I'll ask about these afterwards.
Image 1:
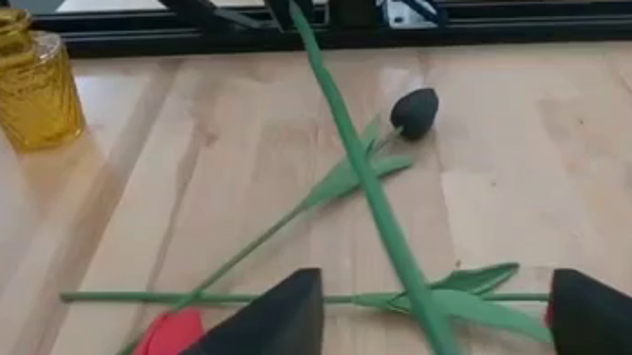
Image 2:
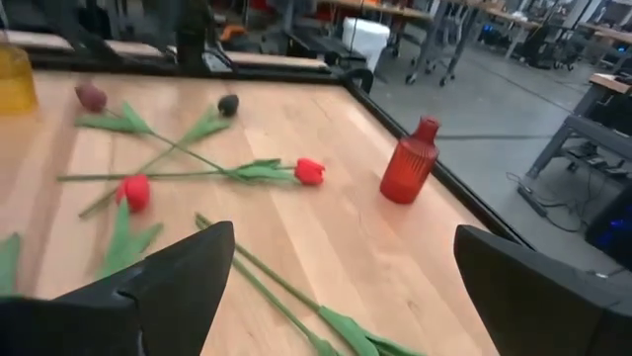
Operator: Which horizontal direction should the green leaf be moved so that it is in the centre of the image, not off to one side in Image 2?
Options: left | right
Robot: right
